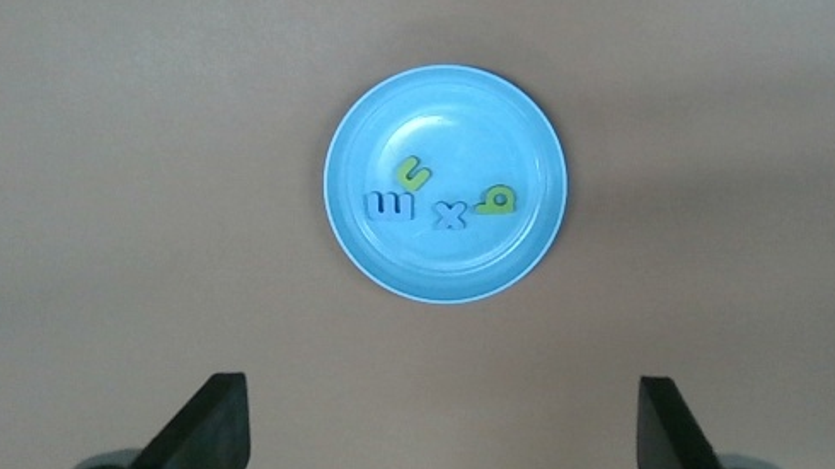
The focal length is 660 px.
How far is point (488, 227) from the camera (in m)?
0.57
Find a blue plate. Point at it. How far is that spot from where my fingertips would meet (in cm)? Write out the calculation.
Where the fingertips would meet: at (442, 414), depth ≈ 16.4 cm
Blue plate: at (447, 164), depth ≈ 56.1 cm
Ahead = object depth - fingertip depth = 56.1 - 16.4 = 39.7 cm
Right of the fingertips ≈ -2.1 cm
Down from the fingertips ≈ -6.2 cm
Distance = sqrt(ahead^2 + right^2 + down^2) = sqrt(39.7^2 + (-2.1)^2 + (-6.2)^2) = 40.2 cm
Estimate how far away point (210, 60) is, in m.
0.55
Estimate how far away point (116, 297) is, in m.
0.57
